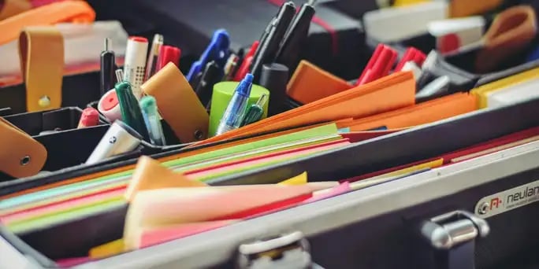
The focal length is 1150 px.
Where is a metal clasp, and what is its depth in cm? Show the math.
Pixel: (453, 229)
Endpoints: (421, 233), (488, 224)
Span in the image = sqrt((488 - 421)**2 + (233 - 224)**2) = 68 px
Real span ~ 4.3 cm
Depth = focal length * real span / span in the image = 1150 * 4.3 / 68 = 72.7 cm
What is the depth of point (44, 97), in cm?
90.4
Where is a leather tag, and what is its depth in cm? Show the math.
Pixel: (42, 67)
Endpoints: (40, 27), (43, 109)
Span in the image = sqrt((43 - 40)**2 + (109 - 27)**2) = 82 px
Real span ~ 6.5 cm
Depth = focal length * real span / span in the image = 1150 * 6.5 / 82 = 91.2 cm
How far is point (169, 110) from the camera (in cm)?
82.9
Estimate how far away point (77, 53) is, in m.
0.98
